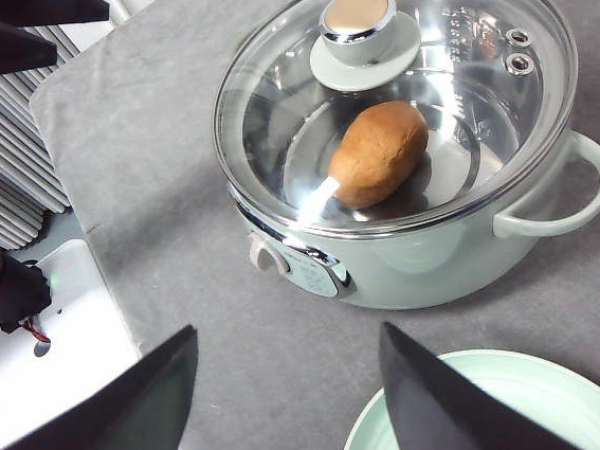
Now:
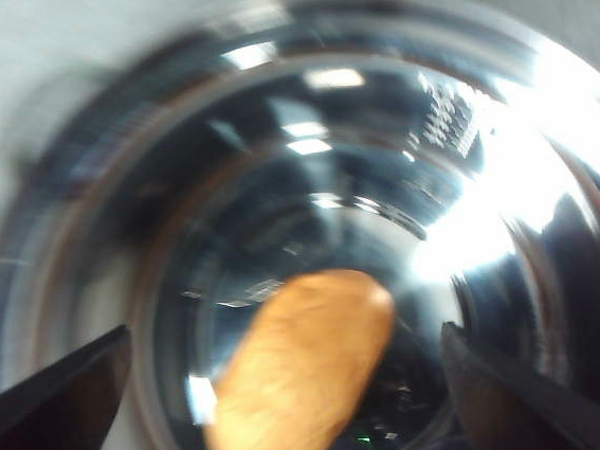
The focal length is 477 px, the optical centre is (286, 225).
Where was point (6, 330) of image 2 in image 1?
[239, 118]
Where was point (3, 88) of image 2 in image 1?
[203, 92]
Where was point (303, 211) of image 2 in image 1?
hidden
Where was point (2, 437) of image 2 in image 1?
on the gripper
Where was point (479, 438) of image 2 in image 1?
on the gripper
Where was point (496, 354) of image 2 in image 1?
on the gripper
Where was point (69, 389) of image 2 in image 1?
on the gripper
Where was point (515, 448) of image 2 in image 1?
on the gripper
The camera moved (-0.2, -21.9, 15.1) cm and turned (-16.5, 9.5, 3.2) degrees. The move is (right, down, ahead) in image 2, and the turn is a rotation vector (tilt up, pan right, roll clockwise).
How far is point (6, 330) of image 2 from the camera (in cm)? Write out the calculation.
Same point in image 1: (239, 118)
Lens distortion: small
Corrected for the turn = (239, 118) rotated by (16.5, -9.5, -3.2) degrees = (135, -42)
Shift in y = -42 - 330 = -372 px
Pixels from centre = -42 - 225 = -267 px
Depth = (focal length * move down - pixels from centre * move ahead) / shift = (477 * (-21.9) - (-267) * 15.1) / (-372) = (-10446.3 - (-4031.7)) / (-372) = -6414.6 / (-372) = 17.2 cm
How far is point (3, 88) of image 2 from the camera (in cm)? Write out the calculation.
Same point in image 1: (203, 92)
Lens distortion: small
Corrected for the turn = (203, 92) rotated by (16.5, -9.5, -3.2) degrees = (86, -77)
Shift in y = -77 - 88 = -165 px
Pixels from centre = -77 - 225 = -302 px
Depth = (focal length * move down - pixels from centre * move ahead) / shift = (477 * (-21.9) - (-302) * 15.1) / (-165) = (-10446.3 - (-4560.2)) / (-165) = -5886.1 / (-165) = 35.7 cm
